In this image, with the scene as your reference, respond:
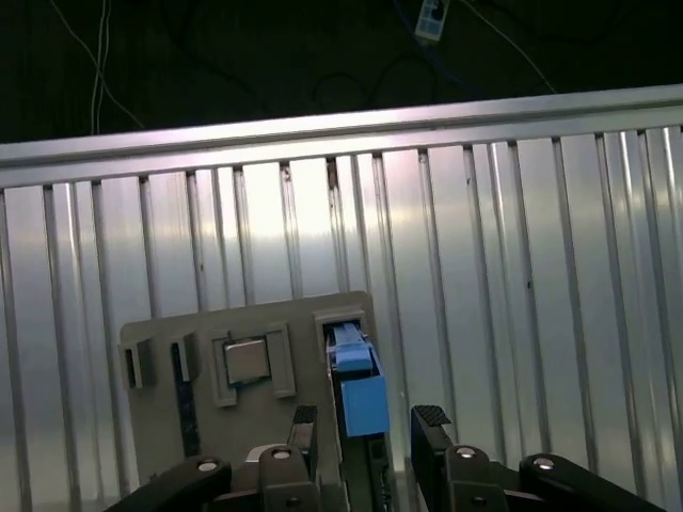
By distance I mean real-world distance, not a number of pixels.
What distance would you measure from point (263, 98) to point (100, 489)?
42.05 inches

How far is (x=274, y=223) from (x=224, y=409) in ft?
0.52

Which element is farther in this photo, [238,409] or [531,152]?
[531,152]

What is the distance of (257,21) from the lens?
119.9 cm

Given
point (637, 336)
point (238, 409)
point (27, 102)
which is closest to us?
point (238, 409)

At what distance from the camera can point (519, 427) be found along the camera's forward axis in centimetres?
36.3

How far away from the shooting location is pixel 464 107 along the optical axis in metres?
0.37

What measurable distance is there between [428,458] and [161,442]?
0.952ft

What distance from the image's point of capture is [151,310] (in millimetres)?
354

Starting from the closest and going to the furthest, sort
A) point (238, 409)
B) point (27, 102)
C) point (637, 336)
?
point (238, 409)
point (637, 336)
point (27, 102)

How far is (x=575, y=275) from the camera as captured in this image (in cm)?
37.1

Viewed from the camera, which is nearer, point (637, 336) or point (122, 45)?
point (637, 336)

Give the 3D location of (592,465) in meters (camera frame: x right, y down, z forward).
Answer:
(0.222, 0.179, 0.366)

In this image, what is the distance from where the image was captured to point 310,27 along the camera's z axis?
3.949 ft

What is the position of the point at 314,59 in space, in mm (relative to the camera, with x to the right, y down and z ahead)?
(-70, -576, 1203)

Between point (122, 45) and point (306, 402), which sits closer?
point (306, 402)

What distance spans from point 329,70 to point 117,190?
98.8 cm

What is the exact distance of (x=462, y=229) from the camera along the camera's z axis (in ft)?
1.20

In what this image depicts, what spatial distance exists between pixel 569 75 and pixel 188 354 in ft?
4.46

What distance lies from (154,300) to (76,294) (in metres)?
0.06

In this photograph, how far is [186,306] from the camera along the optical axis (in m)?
0.36

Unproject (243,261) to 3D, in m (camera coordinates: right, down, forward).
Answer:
(-0.081, 0.001, 0.362)

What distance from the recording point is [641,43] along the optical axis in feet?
4.10
